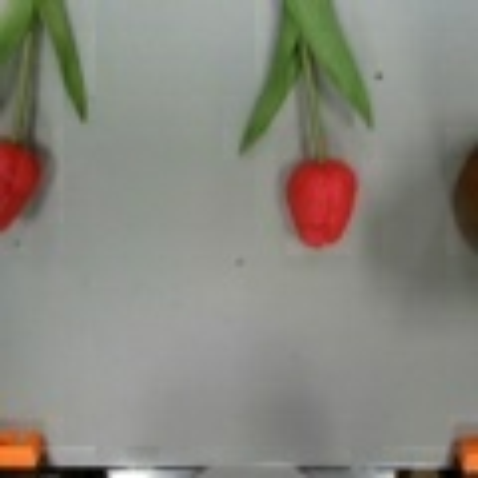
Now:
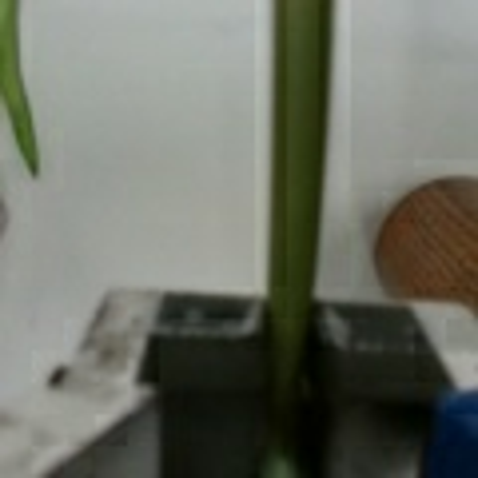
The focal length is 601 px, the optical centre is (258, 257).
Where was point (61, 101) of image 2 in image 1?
[110, 37]
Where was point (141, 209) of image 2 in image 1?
[197, 157]
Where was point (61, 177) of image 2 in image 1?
[111, 124]
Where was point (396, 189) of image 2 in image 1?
out of view
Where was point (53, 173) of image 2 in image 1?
[103, 119]
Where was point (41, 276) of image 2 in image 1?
[92, 234]
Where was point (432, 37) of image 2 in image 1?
out of view
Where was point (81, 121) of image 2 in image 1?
[132, 60]
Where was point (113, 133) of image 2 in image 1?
[166, 72]
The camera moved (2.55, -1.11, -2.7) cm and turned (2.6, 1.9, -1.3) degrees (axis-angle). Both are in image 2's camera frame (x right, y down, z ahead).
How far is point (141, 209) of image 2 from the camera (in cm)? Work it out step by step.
Match in image 1: (197, 157)
Lens distortion: small
Corrected for the turn = (197, 157) rotated by (-2.6, -1.9, 1.3) degrees = (179, 183)
Shift in x = 179 - 141 = 38 px
Pixels from centre = 179 - 258 = -79 px
Depth = (focal length * move right - pixels from centre * move ahead) / shift = (601 * 2.55 - (-79) * (-2.7)) / 38 = (1532.55 - 213.3) / 38 = 1319.25 / 38 = 34.7 cm
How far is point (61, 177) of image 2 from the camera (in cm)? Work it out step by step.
Match in image 1: (111, 124)
Lens distortion: small
Corrected for the turn = (111, 124) rotated by (-2.6, -1.9, 1.3) degrees = (94, 148)
Shift in x = 94 - 61 = 33 px
Pixels from centre = 94 - 258 = -164 px
Depth = (focal length * move right - pixels from centre * move ahead) / shift = (601 * 2.55 - (-164) * (-2.7)) / 33 = (1532.55 - 442.8) / 33 = 1089.75 / 33 = 33.0 cm
